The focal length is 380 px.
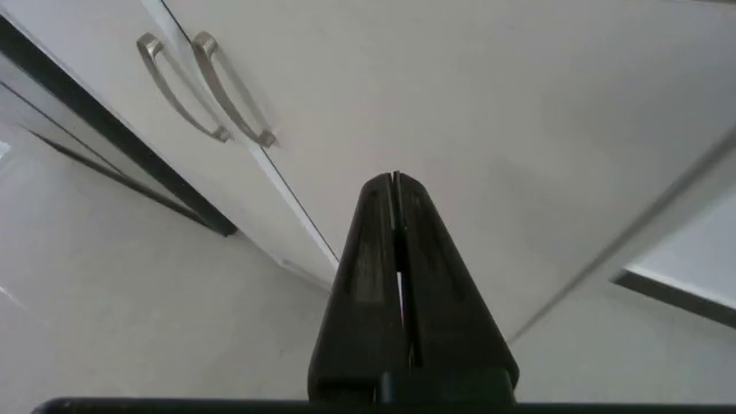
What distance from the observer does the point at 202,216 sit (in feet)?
3.05

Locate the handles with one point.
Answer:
(219, 91)

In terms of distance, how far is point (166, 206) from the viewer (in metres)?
1.09
